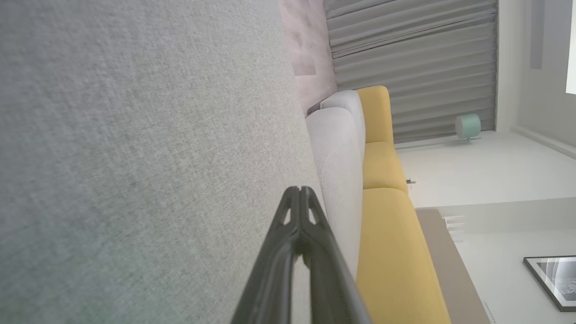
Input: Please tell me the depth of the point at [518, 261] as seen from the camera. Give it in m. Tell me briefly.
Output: The camera is separated from the point at [518, 261] by 1.311 m.
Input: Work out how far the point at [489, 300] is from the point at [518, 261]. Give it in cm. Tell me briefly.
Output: distance from the point at [489, 300] to the point at [518, 261] is roughly 40.1 cm
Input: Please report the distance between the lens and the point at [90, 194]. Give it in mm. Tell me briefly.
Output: In this image, the depth of the point at [90, 194] is roughly 102 mm.
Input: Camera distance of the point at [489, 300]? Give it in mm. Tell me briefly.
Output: The depth of the point at [489, 300] is 1138 mm.
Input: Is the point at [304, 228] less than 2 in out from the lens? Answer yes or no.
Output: No
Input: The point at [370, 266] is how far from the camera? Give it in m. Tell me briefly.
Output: The point at [370, 266] appears at a camera distance of 0.983 m.
